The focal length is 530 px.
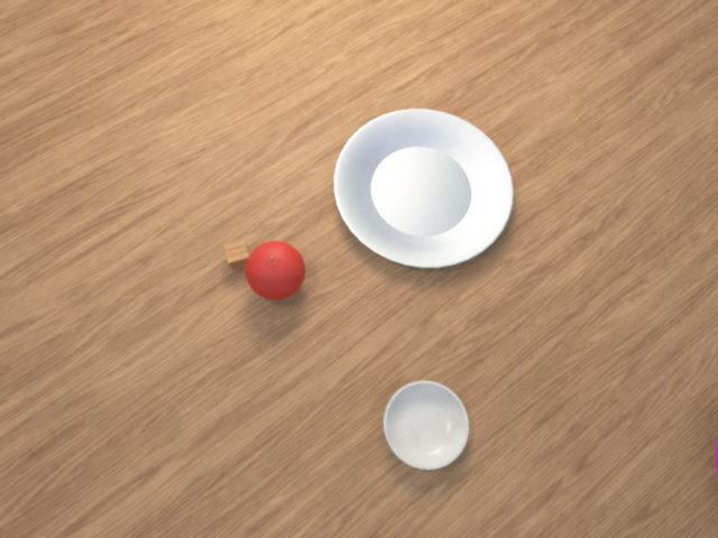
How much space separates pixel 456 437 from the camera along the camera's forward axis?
2.199ft

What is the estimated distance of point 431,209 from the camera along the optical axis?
0.792 m

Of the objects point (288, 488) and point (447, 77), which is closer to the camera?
point (288, 488)

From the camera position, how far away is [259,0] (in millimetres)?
926

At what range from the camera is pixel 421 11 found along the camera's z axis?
3.056ft

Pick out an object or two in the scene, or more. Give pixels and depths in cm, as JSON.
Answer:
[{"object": "bowl", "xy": [425, 425], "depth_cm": 68.2}, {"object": "plate", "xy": [423, 187], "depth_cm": 80.4}, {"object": "block", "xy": [237, 253], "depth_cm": 72.7}]

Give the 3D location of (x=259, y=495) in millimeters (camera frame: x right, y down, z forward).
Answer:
(-123, 281, 649)

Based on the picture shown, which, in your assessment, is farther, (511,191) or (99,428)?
(511,191)

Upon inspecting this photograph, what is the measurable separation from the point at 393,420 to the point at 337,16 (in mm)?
689

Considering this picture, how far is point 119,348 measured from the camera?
0.705m

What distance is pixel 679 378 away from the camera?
0.720 metres

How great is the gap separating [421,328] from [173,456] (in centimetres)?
36.2

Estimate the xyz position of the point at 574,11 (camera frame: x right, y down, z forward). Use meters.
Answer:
(0.389, -0.463, 0.945)

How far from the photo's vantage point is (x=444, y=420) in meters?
0.685

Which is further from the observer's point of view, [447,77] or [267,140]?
[447,77]

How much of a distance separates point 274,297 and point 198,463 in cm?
22.8

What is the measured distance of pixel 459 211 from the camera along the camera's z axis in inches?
31.18

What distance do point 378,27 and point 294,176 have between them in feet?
1.076
